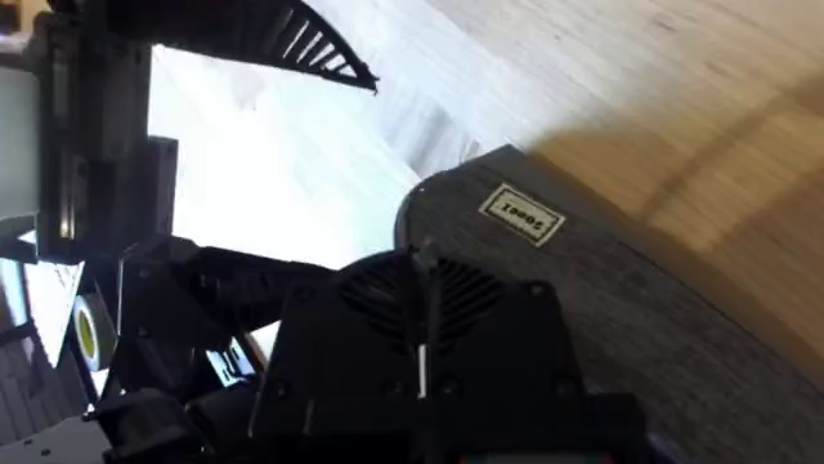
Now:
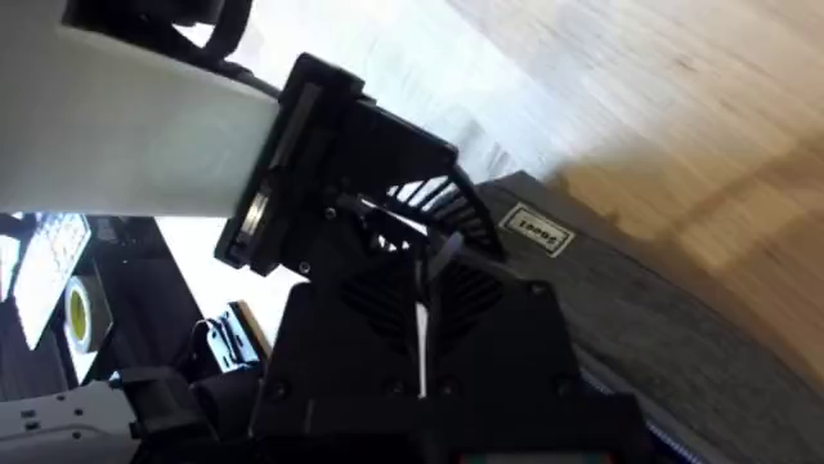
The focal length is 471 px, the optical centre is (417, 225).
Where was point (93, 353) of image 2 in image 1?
[105, 370]
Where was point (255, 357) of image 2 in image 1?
[252, 371]
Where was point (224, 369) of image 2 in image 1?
[225, 382]
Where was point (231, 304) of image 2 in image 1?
hidden
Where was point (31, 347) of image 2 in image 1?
[53, 365]
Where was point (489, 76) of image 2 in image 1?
[451, 58]
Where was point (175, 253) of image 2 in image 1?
hidden
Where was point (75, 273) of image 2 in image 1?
[78, 293]
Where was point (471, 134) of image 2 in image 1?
[439, 126]
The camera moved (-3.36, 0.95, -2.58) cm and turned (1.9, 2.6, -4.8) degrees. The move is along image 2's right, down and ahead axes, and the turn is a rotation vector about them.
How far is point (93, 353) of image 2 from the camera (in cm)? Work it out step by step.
Match in image 1: (105, 370)
Lens distortion: small
Without the rotation = (105, 370) rotated by (-1.9, -2.6, 4.8) degrees = (58, 364)
Disparity in x = 58 - 93 = -35 px
Pixels from centre = 58 - 417 = -359 px
Depth = (focal length * move right - pixels from centre * move ahead) / disparity = (471 * (-3.36) - (-359) * (-2.58)) / (-35) = (-1582.56 - 926.22) / (-35) = -2508.78 / (-35) = 71.7 cm
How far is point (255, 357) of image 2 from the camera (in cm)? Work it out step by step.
Match in image 1: (252, 371)
Lens distortion: small
Without the rotation = (252, 371) rotated by (-1.9, -2.6, 4.8) degrees = (213, 375)
Disparity in x = 213 - 255 = -42 px
Pixels from centre = 213 - 417 = -204 px
Depth = (focal length * move right - pixels from centre * move ahead) / disparity = (471 * (-3.36) - (-204) * (-2.58)) / (-42) = (-1582.56 - 526.32) / (-42) = -2108.88 / (-42) = 50.2 cm
